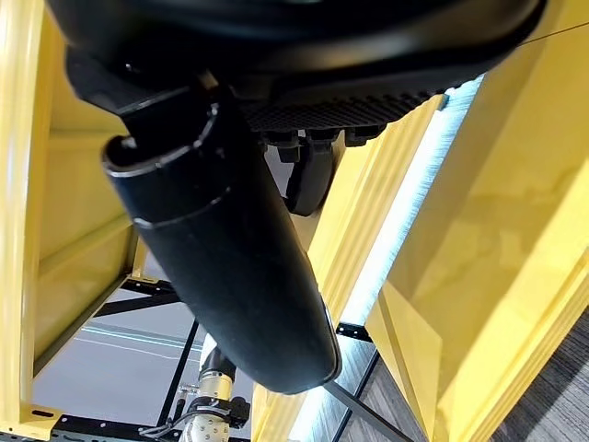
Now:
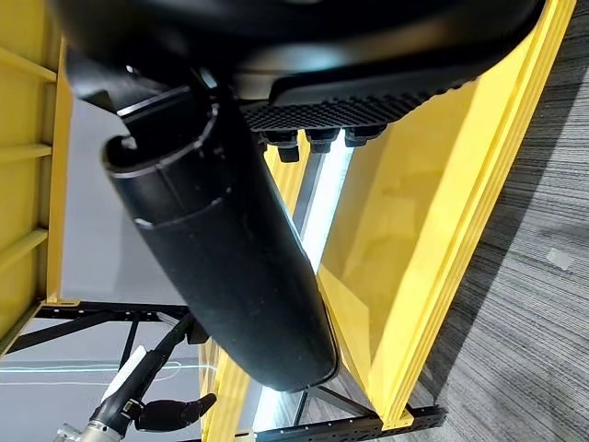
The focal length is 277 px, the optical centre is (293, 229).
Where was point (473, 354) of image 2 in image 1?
[567, 417]
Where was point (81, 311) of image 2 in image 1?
[158, 289]
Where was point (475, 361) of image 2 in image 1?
[568, 425]
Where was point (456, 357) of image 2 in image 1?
[542, 416]
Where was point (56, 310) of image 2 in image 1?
[138, 284]
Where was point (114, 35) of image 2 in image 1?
on the gripper
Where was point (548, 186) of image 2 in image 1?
out of view
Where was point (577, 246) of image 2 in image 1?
out of view
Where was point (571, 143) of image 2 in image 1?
out of view
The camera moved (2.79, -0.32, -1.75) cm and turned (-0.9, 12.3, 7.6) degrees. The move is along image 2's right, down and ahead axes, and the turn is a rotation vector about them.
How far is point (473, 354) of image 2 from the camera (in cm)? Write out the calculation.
Match in image 1: (567, 417)
Lens distortion: too large to triangulate
Depth ≈ 65.5 cm
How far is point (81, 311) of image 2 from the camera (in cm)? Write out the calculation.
Match in image 1: (158, 289)
Lens distortion: small
With the camera's turn undone = (158, 289) rotated by (0.9, -12.3, -7.6) degrees = (86, 316)
Disparity in x = 86 − 81 = 5 px, too small to triangulate
Depth ≈ 72.2 cm
